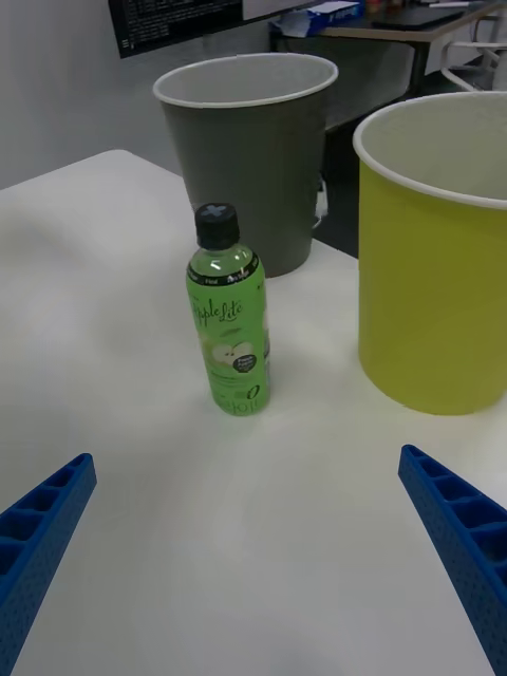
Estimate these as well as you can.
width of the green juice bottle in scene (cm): 5.8
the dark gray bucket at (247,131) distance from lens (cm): 41.2
